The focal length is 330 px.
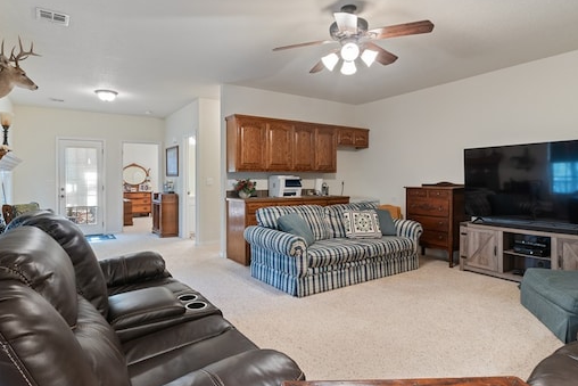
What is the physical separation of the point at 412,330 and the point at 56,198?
6.95 metres

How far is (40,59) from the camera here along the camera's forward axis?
12.2ft

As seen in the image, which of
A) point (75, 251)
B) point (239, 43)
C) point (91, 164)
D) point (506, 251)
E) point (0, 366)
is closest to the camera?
point (0, 366)

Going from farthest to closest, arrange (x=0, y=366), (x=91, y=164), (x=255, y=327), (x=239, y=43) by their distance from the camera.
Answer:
(x=91, y=164)
(x=239, y=43)
(x=255, y=327)
(x=0, y=366)

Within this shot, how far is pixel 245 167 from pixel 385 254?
2.28 meters

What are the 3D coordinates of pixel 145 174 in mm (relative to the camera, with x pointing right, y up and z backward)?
(-4840, 621, -10713)

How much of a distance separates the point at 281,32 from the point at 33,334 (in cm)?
314

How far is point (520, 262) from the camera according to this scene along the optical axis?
4265mm

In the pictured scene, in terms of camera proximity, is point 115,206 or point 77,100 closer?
point 77,100

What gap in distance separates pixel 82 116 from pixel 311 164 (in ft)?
16.4

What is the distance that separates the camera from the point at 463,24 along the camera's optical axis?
308 cm

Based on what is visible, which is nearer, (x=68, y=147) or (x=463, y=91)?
(x=463, y=91)

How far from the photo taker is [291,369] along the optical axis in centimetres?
112

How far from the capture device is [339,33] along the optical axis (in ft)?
8.77

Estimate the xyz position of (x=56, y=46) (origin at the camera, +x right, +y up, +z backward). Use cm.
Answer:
(-251, 158, -335)

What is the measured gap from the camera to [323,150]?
5680 mm

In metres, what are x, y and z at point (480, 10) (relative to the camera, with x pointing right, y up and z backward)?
(1.63, 1.56, -2.84)

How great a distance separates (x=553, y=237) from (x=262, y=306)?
324cm

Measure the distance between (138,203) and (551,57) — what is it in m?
10.1

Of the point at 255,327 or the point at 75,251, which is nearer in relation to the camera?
the point at 75,251

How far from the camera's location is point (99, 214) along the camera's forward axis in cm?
696

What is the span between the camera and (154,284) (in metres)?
2.20

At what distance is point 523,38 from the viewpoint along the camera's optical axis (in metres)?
3.43
